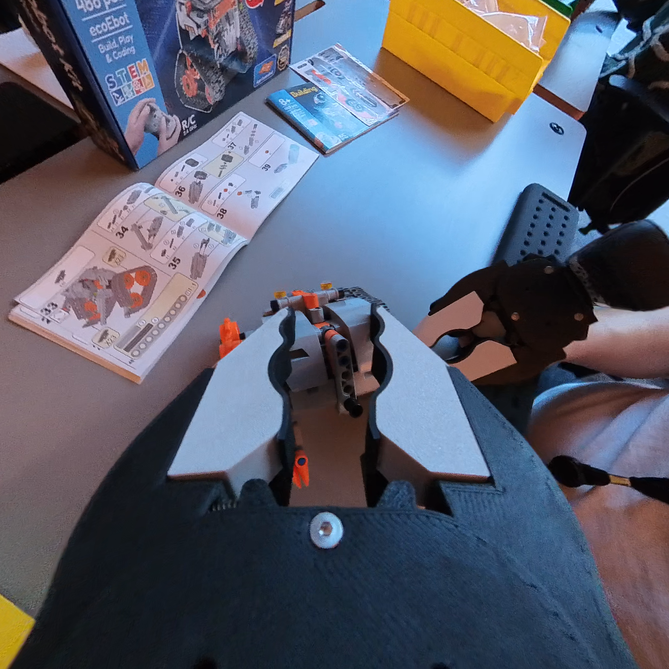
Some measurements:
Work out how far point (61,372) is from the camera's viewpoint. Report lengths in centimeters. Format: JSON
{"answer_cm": 23.9}
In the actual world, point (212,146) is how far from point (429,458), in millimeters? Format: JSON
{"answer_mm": 437}
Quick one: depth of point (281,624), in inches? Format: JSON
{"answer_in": 1.6}
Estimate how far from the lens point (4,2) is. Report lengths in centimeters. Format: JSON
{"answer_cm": 123.7}
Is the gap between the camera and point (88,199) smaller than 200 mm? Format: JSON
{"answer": false}
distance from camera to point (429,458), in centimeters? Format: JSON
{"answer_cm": 6.6}
